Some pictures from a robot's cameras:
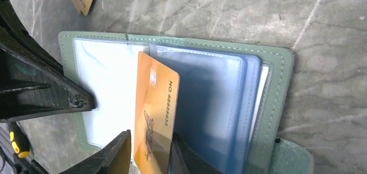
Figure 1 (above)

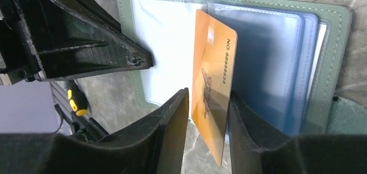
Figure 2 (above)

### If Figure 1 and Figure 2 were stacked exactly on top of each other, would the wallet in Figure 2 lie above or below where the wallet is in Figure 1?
above

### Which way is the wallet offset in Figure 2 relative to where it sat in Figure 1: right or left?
right

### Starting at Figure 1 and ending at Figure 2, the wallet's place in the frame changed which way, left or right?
right

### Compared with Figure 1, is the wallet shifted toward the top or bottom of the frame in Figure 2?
top

